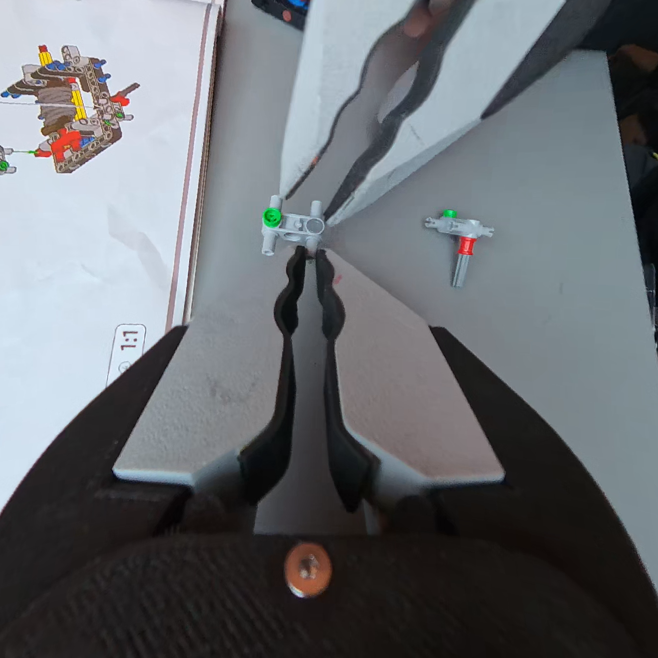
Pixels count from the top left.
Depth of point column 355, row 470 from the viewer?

Roughly 75 mm

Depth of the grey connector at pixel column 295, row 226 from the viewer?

Roughly 149 mm

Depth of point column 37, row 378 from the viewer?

Roughly 145 mm

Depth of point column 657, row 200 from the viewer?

Roughly 331 mm

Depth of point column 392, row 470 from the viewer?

Roughly 69 mm

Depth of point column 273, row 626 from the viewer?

Roughly 49 mm

